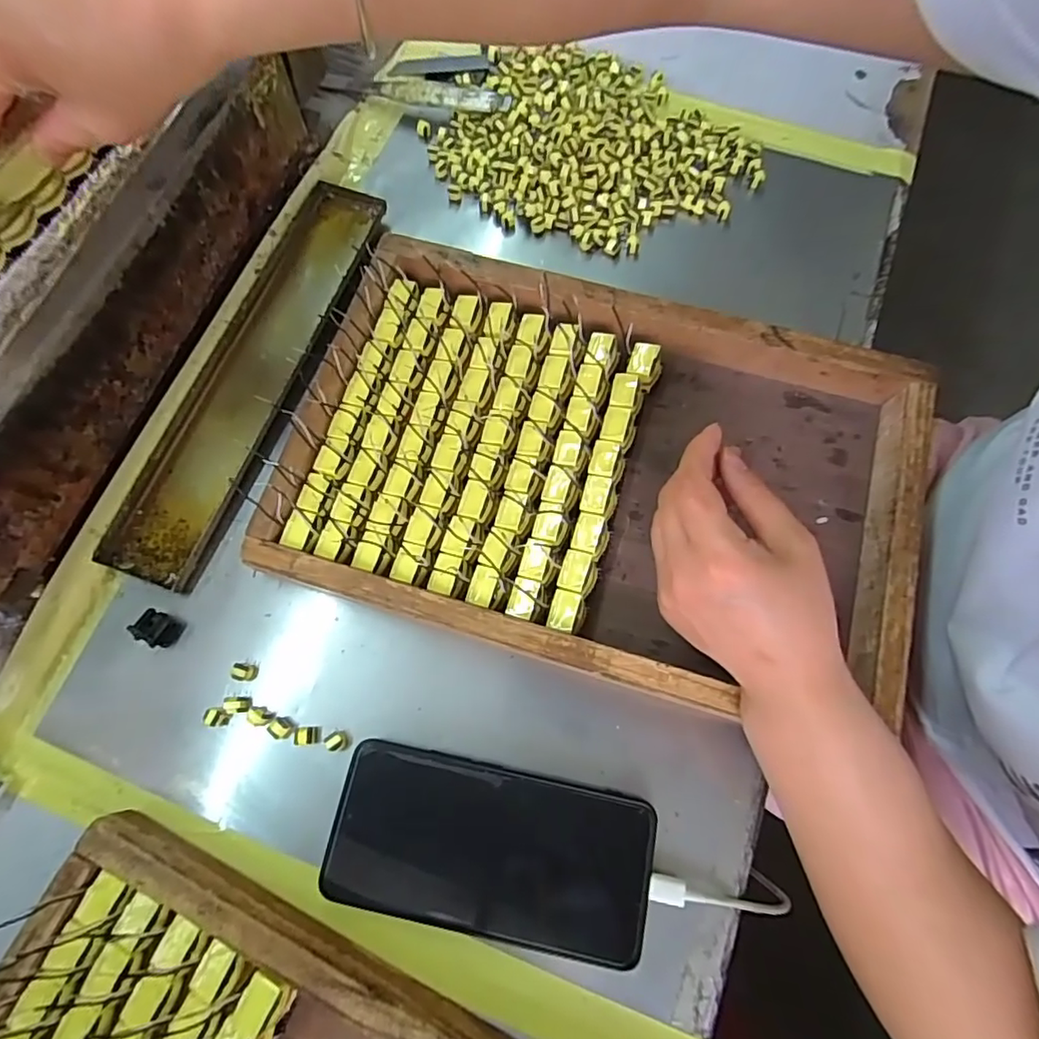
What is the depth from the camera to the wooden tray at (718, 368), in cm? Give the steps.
Edge pixels: (295, 407), (919, 564)
Real span parallel to the image plane ≈ 38.5 cm
Span in pixels = √((919 − 295)² + (564 − 407)²) = 643 px
Focal length ≈ 570 px
Depth = focal length × real span / span in pixels = 570 × 38.5 / 643 = 34.1 cm
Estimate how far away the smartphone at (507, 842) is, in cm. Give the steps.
Edge pixels: (335, 815), (649, 890)
Real span parallel to the image plane ≈ 16.5 cm
Span in pixels = √((649 − 335)² + (890 − 815)²) = 323 px
Depth = focal length × real span / span in pixels = 570 × 16.5 / 323 = 29.1 cm
